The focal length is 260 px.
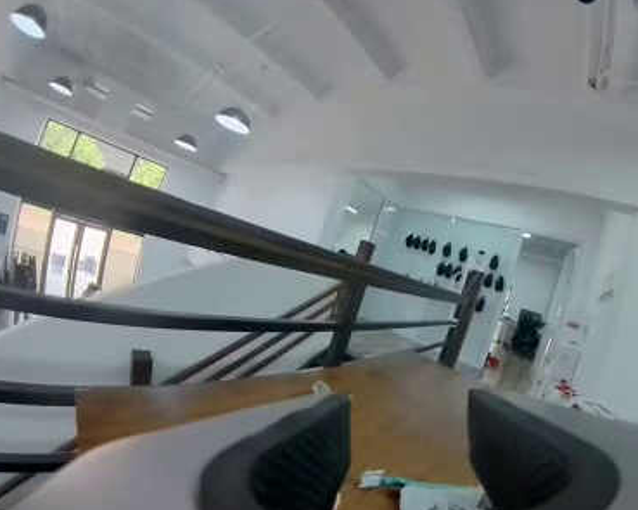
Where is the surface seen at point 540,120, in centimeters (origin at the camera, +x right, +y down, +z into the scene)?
(203.5, -140.0, 175.7)

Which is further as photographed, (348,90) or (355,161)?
(348,90)

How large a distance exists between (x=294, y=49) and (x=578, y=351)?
562.4cm

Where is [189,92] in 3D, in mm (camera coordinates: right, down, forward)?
(-2839, -3251, 4991)

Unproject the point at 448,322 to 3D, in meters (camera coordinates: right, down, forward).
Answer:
(0.939, 0.512, 1.718)

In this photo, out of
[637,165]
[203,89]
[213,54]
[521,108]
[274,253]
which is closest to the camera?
[274,253]

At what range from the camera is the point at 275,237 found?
0.649m

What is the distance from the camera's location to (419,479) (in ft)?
0.948

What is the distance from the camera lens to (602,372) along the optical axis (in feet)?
3.463

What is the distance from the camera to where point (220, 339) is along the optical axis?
7.251ft

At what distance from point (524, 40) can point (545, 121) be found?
93.2cm

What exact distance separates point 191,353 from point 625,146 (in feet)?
13.496

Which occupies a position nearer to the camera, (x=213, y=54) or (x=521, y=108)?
(x=521, y=108)

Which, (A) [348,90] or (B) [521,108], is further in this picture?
(A) [348,90]

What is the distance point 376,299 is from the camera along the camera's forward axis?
4.809 metres

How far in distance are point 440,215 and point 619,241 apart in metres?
2.991

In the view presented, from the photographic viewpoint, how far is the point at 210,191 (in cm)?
687.3

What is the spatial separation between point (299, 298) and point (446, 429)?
2.328m

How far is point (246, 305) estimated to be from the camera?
2329 millimetres

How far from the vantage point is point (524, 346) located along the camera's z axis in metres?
4.283

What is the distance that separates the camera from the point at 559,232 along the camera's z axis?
8.820ft

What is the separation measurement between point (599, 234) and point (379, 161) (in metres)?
3.353

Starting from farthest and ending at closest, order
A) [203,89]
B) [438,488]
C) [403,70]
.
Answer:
[203,89]
[403,70]
[438,488]
